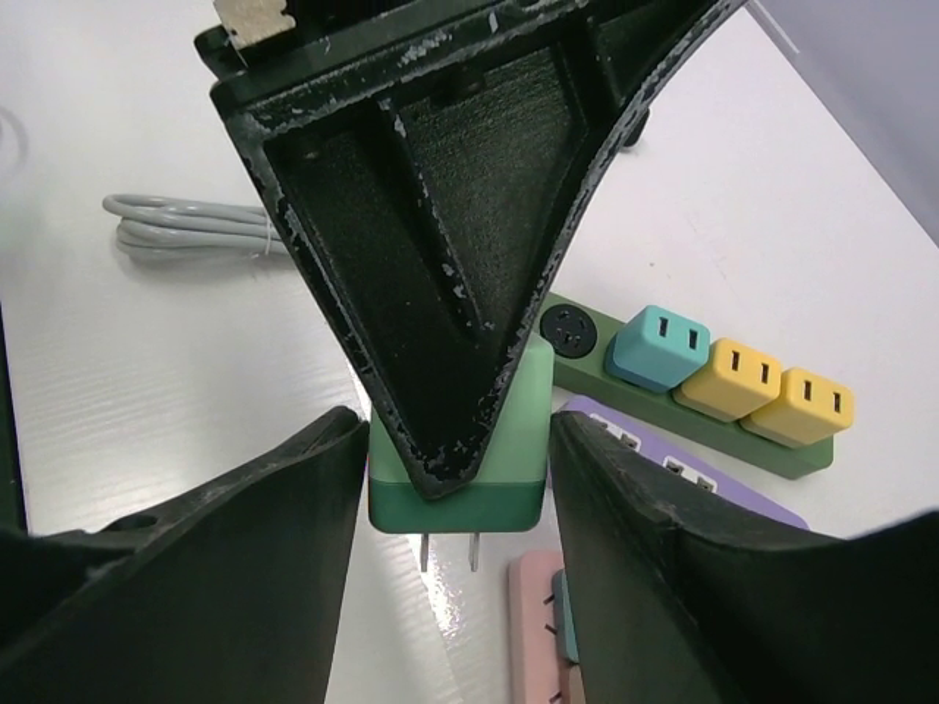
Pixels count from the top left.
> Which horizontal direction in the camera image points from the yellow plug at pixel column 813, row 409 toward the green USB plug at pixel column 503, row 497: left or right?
left
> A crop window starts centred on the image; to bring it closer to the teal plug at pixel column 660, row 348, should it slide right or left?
right
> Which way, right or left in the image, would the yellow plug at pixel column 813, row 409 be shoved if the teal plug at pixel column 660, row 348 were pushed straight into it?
right
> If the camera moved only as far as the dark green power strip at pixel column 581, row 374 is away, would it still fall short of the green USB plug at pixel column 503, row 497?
no
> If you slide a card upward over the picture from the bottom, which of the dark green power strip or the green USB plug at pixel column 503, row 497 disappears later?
the dark green power strip
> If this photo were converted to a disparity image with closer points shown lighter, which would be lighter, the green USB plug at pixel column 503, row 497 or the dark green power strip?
the green USB plug
